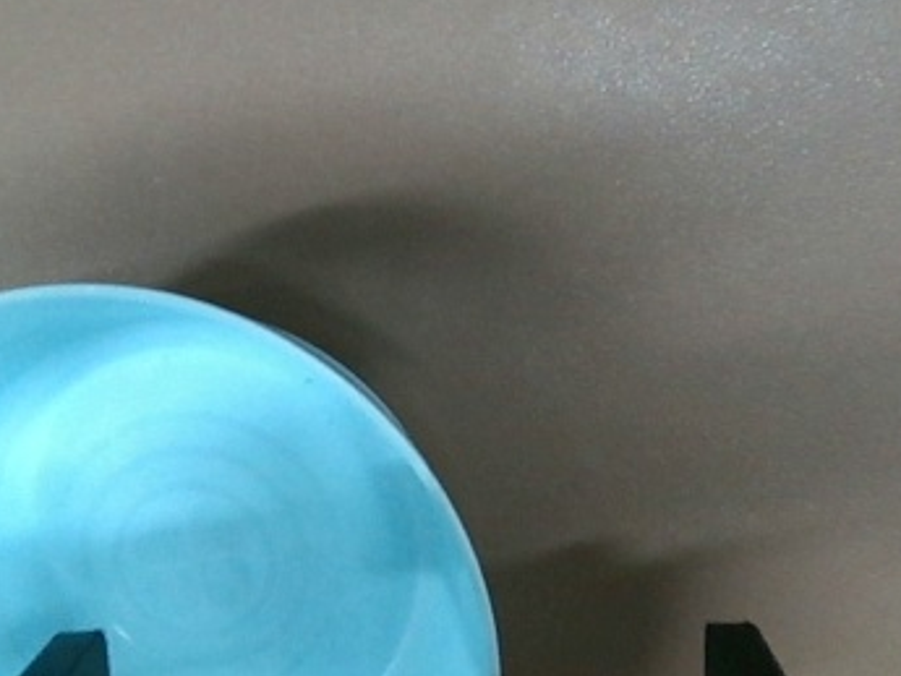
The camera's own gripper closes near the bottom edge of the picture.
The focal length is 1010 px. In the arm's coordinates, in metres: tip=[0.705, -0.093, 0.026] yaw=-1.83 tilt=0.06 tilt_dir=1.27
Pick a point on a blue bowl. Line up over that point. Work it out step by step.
Blue bowl: at (131, 463)
Where the gripper would land: (428, 577)
Error right in the picture ≈ -0.057 m
Error up in the picture ≈ 0.021 m
Picture right, in the arm's axes = (cos(yaw), sin(yaw)) = (cos(-1.83), sin(-1.83)) = (-0.256, -0.967)
Picture up, in the arm's axes = (-sin(yaw), cos(yaw)) = (0.967, -0.256)
Move = error right * picture right + error up * picture up = -0.057 * (-0.256, -0.967) + 0.021 * (0.967, -0.256) = (0.035, 0.050) m
New position = tip + move = (0.705, -0.093) + (0.035, 0.050) = (0.740, -0.043) m
Length of the move = sqrt(0.035^2 + 0.050^2) = 0.061 m
Lined up before moving (within 0.02 m)? 0.061 >= 0.02, so no
